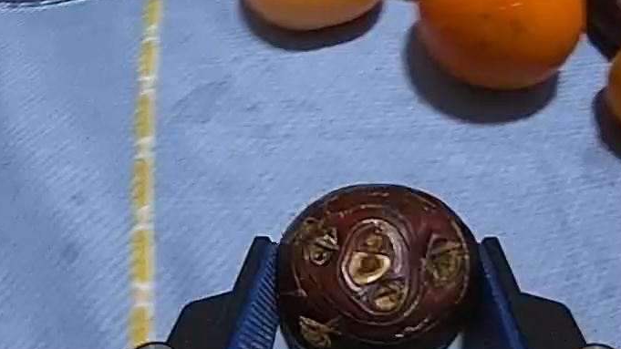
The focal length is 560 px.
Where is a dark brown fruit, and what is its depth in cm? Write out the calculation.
Location: (374, 266)
Edges: (276, 281), (477, 281)
Size in the image = 477 - 276 = 201 px
True size ~ 4.0 cm
Distance = focal length * true size / size in the image = 560 * 4.0 / 201 = 11.1 cm
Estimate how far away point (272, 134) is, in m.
0.15
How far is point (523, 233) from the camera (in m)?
0.14
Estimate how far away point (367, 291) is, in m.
0.10
